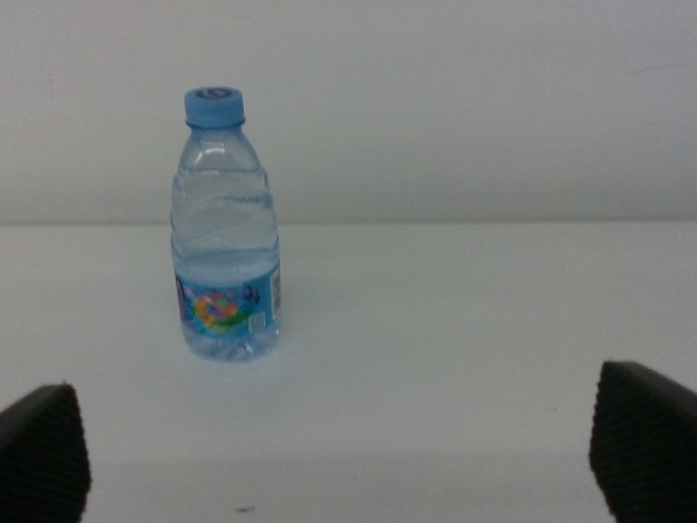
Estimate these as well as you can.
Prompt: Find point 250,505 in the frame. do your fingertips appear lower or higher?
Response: Higher

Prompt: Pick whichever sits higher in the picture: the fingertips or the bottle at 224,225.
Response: The bottle at 224,225

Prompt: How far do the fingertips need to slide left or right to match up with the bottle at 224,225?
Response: Left 57 millimeters

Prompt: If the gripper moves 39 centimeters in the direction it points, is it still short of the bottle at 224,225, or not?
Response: No

